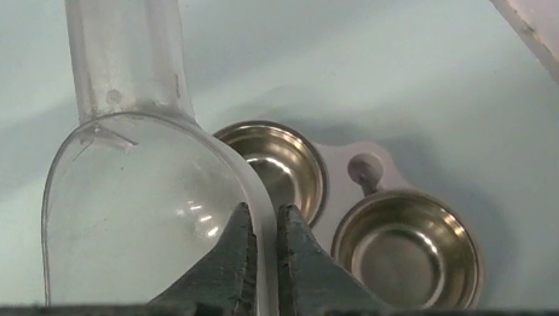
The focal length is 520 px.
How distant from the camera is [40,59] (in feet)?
2.001

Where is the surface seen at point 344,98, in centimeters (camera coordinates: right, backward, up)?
(7.2, -58.6, 6.7)

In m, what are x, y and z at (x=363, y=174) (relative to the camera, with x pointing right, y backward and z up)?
(0.081, -0.506, -0.016)

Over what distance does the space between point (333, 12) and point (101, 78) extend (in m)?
0.539

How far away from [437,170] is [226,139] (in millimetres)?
223

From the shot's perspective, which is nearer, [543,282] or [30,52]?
[543,282]

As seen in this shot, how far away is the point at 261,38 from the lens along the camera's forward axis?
24.44 inches

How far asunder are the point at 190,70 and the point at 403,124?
0.817ft

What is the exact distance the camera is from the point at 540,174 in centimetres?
54.8

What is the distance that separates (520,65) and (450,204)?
19.7 centimetres

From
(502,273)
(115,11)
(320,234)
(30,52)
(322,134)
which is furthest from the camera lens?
(30,52)

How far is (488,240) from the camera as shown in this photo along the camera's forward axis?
0.520 m

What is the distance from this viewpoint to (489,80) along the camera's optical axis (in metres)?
0.595

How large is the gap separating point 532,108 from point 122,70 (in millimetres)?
553

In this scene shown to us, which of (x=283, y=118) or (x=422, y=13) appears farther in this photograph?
(x=422, y=13)

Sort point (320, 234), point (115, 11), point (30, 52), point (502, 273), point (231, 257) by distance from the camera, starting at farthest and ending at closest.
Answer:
point (30, 52)
point (502, 273)
point (320, 234)
point (115, 11)
point (231, 257)

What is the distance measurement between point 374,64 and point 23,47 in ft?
1.375

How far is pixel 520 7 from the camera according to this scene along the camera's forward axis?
0.629 metres

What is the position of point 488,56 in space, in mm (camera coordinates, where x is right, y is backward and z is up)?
(243, -609, 119)

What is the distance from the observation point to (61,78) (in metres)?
0.599

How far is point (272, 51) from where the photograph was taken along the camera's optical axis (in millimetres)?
612

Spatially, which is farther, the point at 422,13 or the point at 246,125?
the point at 422,13

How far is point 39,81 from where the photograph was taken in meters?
0.598
